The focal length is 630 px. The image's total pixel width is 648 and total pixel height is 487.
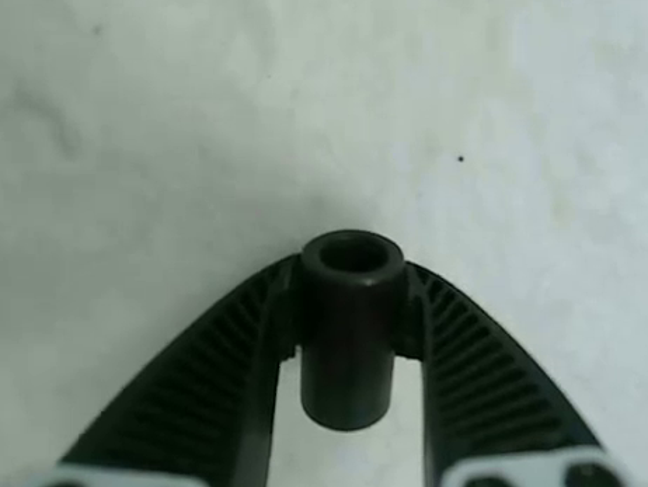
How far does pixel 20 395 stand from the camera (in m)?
0.137

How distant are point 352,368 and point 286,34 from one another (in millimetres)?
65

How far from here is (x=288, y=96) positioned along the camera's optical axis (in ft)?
0.408

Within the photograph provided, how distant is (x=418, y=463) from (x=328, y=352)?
0.143 feet

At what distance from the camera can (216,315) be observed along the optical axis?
4.42 inches

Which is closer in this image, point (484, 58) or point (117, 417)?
point (117, 417)

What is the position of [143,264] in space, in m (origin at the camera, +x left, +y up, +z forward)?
(0.036, -0.004, 0.131)

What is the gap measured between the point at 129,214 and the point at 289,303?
38 millimetres

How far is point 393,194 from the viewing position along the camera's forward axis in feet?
0.423

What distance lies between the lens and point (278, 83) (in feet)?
0.407

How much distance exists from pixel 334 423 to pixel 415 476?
0.101ft

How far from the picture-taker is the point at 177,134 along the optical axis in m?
0.126

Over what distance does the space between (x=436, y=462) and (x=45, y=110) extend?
0.096 m

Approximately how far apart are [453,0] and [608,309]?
74 millimetres

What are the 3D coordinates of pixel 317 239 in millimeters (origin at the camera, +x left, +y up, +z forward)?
(1, 1, 125)

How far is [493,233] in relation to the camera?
131 mm

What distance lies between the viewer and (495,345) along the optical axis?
0.334ft

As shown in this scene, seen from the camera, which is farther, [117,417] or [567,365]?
[567,365]

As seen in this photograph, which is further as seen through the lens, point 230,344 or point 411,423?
point 411,423

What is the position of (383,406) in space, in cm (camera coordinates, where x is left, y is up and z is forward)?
(-1.2, -3.3, 12.8)

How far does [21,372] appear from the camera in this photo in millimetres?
136
